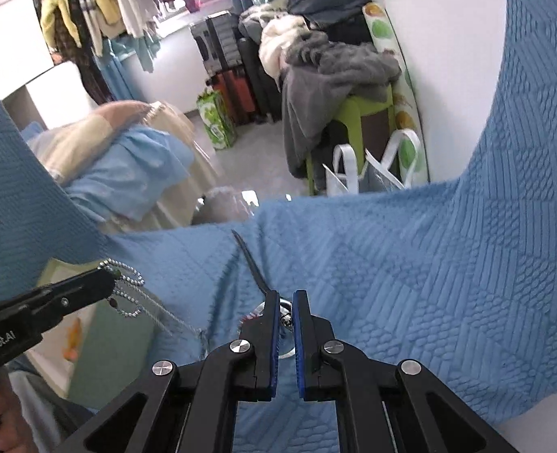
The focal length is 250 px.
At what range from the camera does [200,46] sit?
47.40 inches

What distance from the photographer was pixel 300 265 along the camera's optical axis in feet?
1.022

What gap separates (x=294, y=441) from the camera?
0.174 m

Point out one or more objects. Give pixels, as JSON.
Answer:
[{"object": "ball chain", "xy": [139, 281]}]

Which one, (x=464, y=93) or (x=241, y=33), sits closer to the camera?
(x=464, y=93)

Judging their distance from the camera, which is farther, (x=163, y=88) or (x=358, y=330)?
(x=163, y=88)

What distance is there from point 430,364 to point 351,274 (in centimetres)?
14.6

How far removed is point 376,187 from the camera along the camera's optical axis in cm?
66.1

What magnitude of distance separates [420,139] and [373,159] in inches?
8.96

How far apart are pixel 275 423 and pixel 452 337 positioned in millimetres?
208

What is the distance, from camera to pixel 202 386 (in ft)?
0.188

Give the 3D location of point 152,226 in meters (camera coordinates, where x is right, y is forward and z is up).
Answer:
(-0.379, 0.682, 0.002)

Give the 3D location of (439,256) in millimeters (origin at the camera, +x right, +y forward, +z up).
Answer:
(210, 273, -37)

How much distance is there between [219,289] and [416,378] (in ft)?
0.919

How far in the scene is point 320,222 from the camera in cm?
35.3

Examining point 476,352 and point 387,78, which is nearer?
point 476,352

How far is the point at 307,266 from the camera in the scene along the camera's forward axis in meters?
0.309

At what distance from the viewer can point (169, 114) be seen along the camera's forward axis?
755 mm
